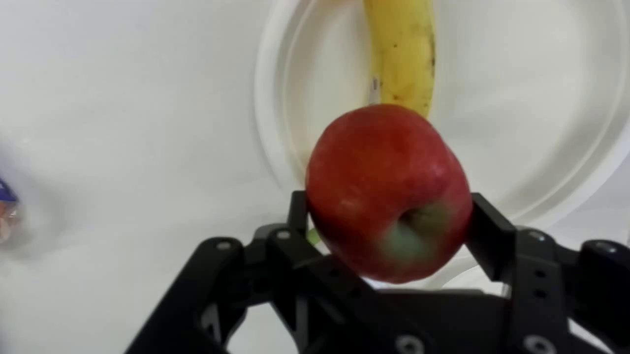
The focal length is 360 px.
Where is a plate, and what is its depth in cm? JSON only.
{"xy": [521, 99], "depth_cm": 21.7}
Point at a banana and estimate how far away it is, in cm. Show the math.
Location: (403, 54)
Endpoints: (371, 60), (435, 56)
Apparent span = √((435 − 371)² + (60 − 56)²) = 64 px
Real span ≈ 3.3 cm
Depth = focal length × real span / apparent span = 360 × 3.3 / 64 = 18.6 cm
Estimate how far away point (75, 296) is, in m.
0.313
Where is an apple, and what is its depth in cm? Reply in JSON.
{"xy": [381, 172], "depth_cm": 12.1}
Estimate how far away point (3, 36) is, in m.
0.220
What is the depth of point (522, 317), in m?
0.076
